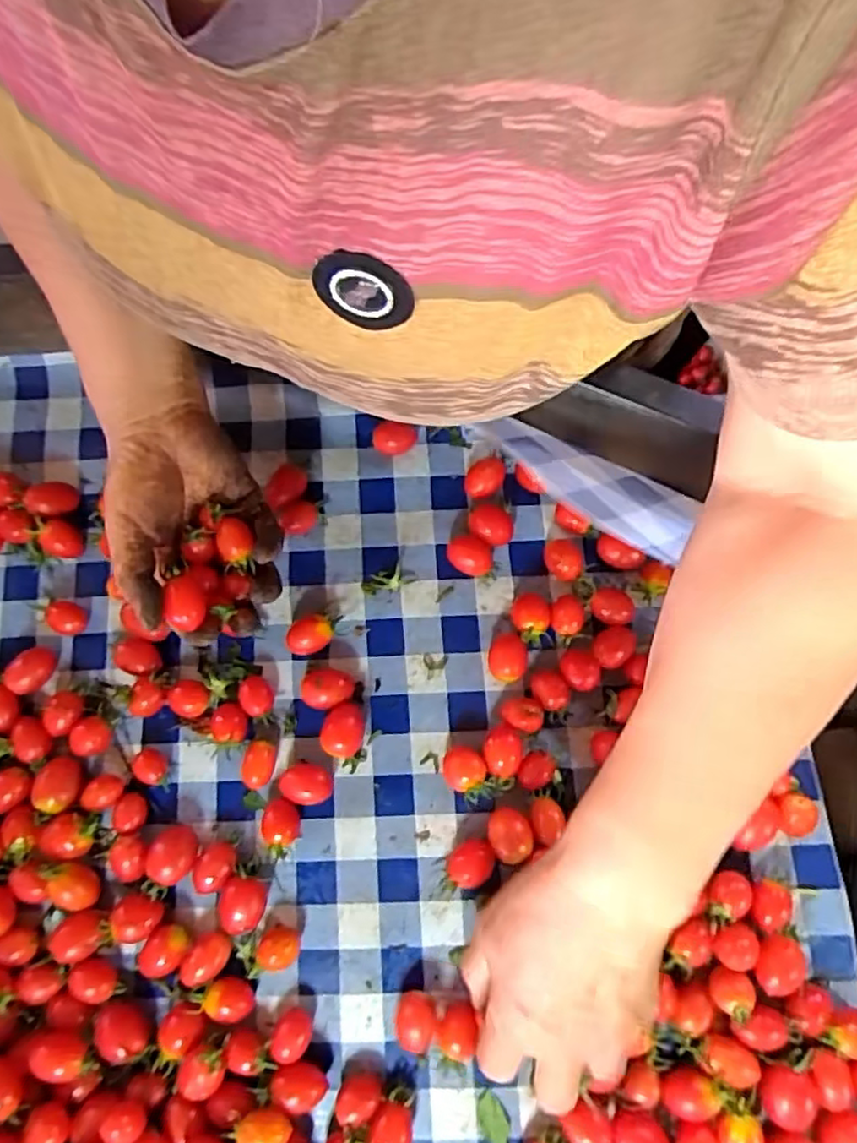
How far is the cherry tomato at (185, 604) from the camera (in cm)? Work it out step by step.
Opposite edges: (185, 574), (185, 634)
Real span ≈ 3.3 cm
Apparent span = 634 − 574 = 60 px
Focal length ≈ 660 px
Distance from the camera = focal length × real span / apparent span = 660 × 3.3 / 60 = 36.3 cm
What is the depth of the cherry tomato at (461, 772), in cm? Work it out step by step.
Opposite edges: (463, 745), (463, 793)
Real span ≈ 2.9 cm
Apparent span = 793 − 745 = 48 px
Distance from the camera = focal length × real span / apparent span = 660 × 2.9 / 48 = 39.9 cm
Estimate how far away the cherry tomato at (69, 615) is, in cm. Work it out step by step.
Opposite edges: (43, 617), (89, 617)
Real span ≈ 3.0 cm
Apparent span = 89 − 43 = 46 px
Distance from the camera = focal length × real span / apparent span = 660 × 3.0 / 46 = 43.0 cm
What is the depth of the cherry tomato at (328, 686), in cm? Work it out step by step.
Opposite edges: (299, 688), (355, 688)
Real span ≈ 3.5 cm
Apparent span = 355 − 299 = 56 px
Distance from the camera = focal length × real span / apparent span = 660 × 3.5 / 56 = 41.2 cm
